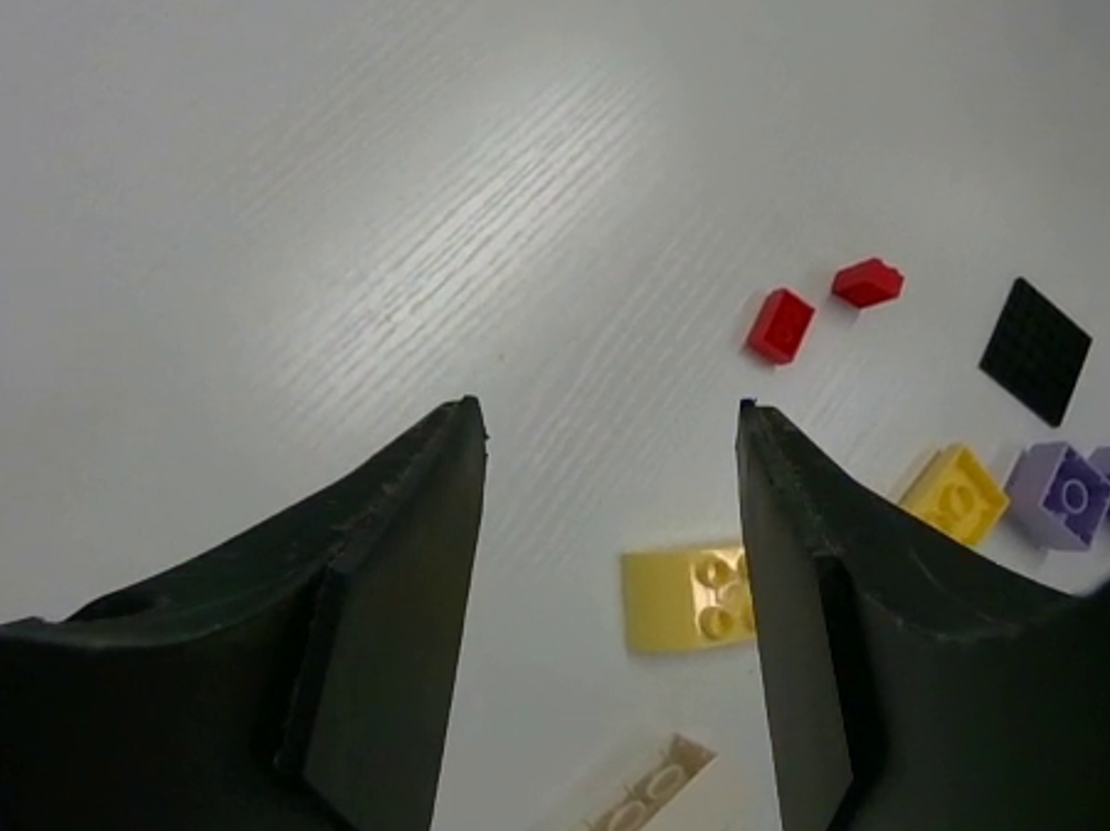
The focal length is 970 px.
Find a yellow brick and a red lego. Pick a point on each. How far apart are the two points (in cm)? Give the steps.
Yellow brick: pixel (955, 494), depth ~ 37.7 cm
Red lego: pixel (780, 326), depth ~ 35.5 cm
Gap in the image plane ~ 9.7 cm
Depth gap = 37.7 - 35.5 = 2.2 cm
Total distance = sqrt(gap in the image plane**2 + depth gap**2) = sqrt(9.7**2 + 2.2**2) = 9.9 cm
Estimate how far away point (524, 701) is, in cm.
30.2
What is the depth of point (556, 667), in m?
0.308
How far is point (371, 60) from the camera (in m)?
0.319
